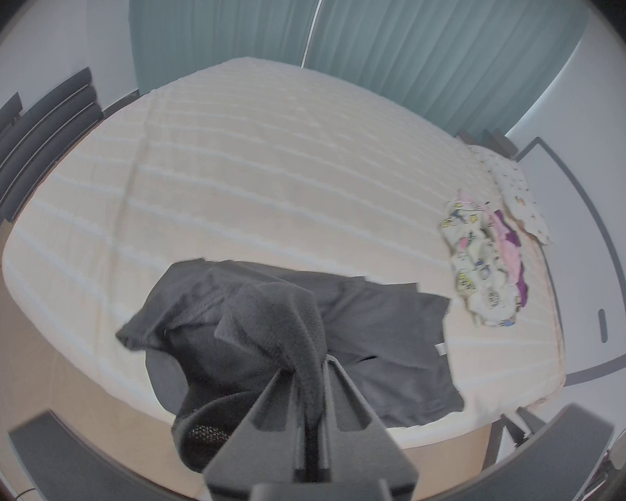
- What is the distance between the camera and the spot at pixel (349, 251) in inches?
- approx. 11.5 inches
- Camera-to-spot at pixel (386, 130) range in inches?
- approx. 23.1 inches
- which is deeper the spot at pixel (187, 161) or the spot at pixel (446, 187)
- the spot at pixel (446, 187)
- Distance from camera: which is greater, the spot at pixel (291, 104) or the spot at pixel (332, 210)?
- the spot at pixel (291, 104)
- Could you estimate how far the spot at pixel (344, 103) is from the camera in inches?
- approx. 24.4 inches
- Straight-line distance, the spot at pixel (344, 103) to the spot at pixel (291, 104) in inches?
- approx. 10.0 inches
- how far is the spot at pixel (349, 251) from the spot at pixel (386, 130) in real life
I need it in inches.
- approx. 22.1 inches
